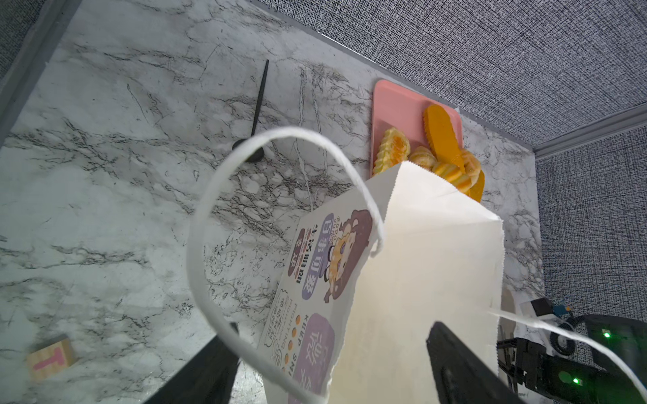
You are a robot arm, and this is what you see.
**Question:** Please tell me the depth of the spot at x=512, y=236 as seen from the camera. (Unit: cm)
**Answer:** Around 62.5 centimeters.

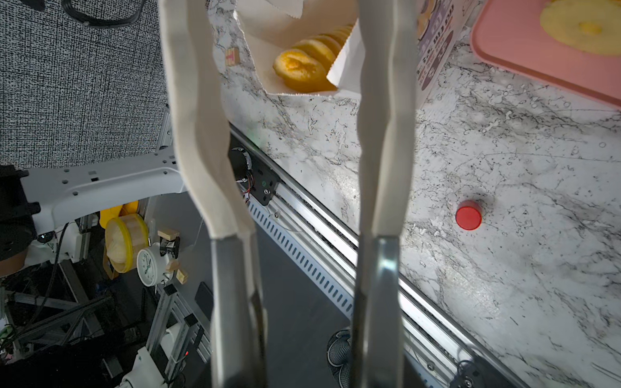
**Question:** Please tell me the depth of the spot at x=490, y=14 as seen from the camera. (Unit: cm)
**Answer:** Around 32.1 centimeters.

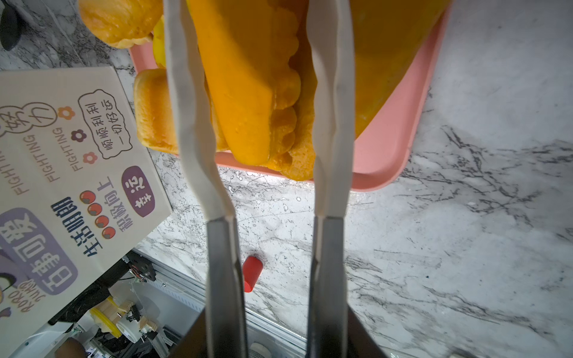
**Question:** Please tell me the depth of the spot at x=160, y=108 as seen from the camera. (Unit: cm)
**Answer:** Around 12.6 centimeters.

